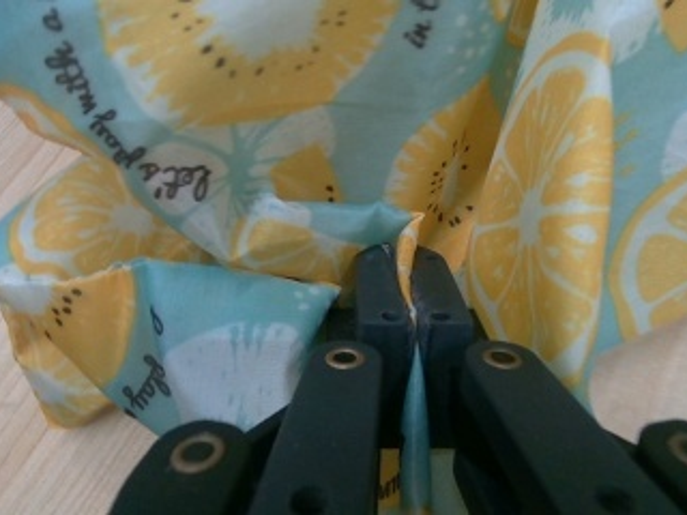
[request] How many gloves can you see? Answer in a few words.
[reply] None, no gloves in view
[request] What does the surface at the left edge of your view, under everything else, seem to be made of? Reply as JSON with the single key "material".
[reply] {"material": "wood or wood-look laminate"}
[request] Tell me how far into the scene the point at <419, 282> sits, measured from the camera. In millimetres, please. Answer in JSON.
[reply] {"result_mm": 92}
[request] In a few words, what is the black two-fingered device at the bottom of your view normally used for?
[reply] Gripping and holding objects
[request] How far is the cloth at pixel <267, 226> from me, looking through this camera? In millimetres, please. Answer in JSON.
[reply] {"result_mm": 111}
[request] Estimate how far from the lens the point at <391, 284> is. In millimetres, please. Answer in JSON.
[reply] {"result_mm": 90}
[request] Looking at this photo, what's the depth of the point at <318, 355>? In millimetres, please. Answer in JSON.
[reply] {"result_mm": 71}
